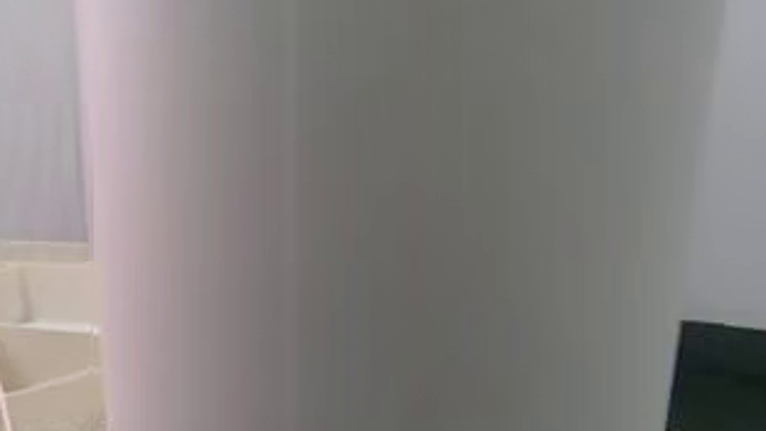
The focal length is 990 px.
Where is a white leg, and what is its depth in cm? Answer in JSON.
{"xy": [402, 28], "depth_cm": 5.2}
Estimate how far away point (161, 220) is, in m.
0.06
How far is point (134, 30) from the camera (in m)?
0.06
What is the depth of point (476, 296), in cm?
5.3
